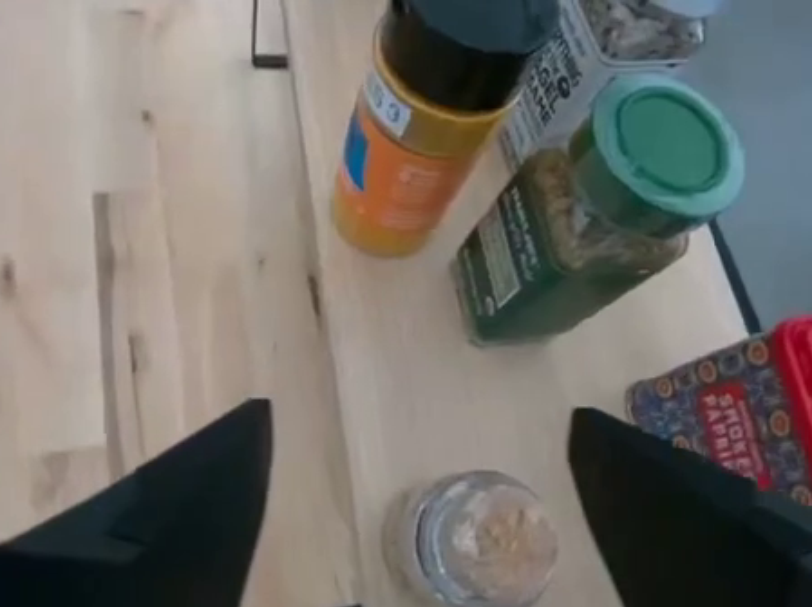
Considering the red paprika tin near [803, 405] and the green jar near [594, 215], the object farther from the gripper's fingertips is the red paprika tin.
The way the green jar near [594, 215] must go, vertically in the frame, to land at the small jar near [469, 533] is down.
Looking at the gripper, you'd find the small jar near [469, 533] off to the right in this shot.
